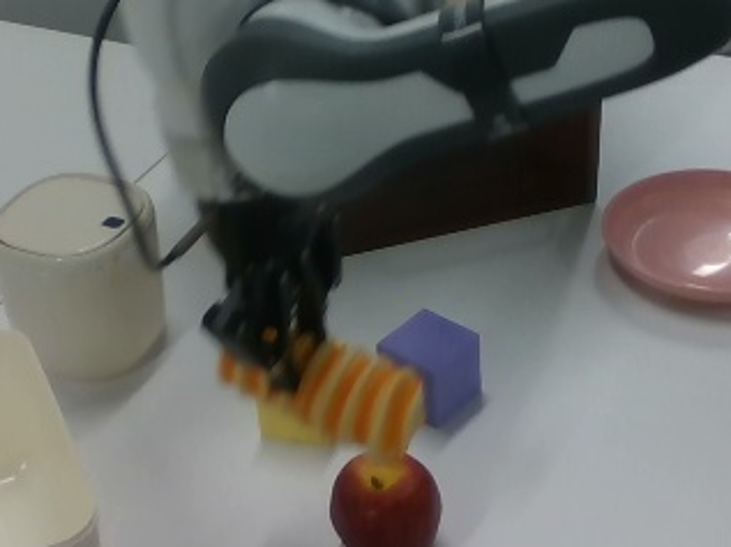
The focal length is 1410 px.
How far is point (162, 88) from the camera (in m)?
0.808
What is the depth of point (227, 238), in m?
0.865
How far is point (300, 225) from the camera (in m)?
0.868
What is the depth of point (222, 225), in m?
0.859
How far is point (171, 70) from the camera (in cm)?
78.5
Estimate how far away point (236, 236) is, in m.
0.860
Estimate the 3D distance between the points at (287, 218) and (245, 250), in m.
0.033
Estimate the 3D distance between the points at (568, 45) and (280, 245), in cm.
28.6
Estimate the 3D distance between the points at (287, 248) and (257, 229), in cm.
2.6
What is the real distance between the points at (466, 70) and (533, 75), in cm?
3.0
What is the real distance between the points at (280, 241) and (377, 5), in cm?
20.2
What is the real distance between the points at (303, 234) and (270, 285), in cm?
4.7
